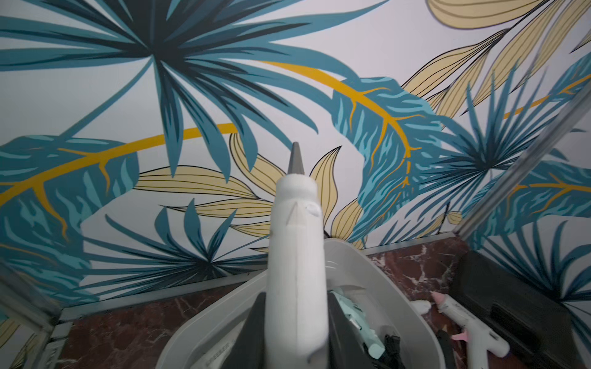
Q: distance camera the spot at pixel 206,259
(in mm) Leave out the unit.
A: 478
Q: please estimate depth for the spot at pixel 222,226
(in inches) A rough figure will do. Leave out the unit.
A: 17
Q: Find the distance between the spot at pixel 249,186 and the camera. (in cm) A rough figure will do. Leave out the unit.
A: 39
